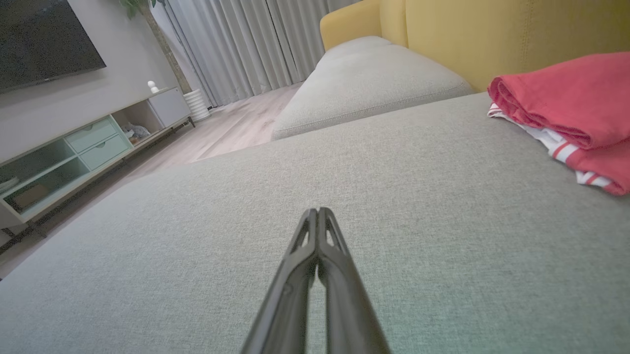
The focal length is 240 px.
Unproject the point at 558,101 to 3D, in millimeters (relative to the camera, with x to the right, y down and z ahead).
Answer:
(224, -88, 213)

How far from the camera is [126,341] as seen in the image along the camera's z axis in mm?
192

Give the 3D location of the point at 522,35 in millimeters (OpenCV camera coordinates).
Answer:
(405, -314, 450)

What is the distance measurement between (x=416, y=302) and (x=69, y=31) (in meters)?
3.15

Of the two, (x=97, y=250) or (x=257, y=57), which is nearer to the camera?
(x=97, y=250)

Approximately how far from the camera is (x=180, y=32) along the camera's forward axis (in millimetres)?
3324

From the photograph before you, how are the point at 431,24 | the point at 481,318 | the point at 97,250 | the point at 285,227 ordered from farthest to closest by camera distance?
the point at 431,24 → the point at 97,250 → the point at 285,227 → the point at 481,318

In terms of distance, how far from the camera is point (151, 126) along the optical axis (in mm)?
2489

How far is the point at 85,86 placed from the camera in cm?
205.6

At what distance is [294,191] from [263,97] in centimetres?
342.0

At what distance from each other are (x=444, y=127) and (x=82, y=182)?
7.592ft

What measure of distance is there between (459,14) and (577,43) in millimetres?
334

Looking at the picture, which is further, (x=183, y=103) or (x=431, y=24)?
(x=183, y=103)

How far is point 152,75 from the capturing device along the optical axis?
280.2 centimetres

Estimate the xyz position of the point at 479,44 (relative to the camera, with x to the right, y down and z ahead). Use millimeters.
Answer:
(404, -375, 580)

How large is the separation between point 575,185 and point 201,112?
142.27 inches

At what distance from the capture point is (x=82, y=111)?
2015mm

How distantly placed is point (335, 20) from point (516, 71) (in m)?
2.50

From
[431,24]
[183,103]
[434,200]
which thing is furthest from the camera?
[183,103]

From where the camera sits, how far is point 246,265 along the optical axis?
210 millimetres

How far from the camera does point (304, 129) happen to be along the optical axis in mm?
652

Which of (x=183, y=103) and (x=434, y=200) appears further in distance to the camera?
(x=183, y=103)

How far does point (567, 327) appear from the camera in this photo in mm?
118
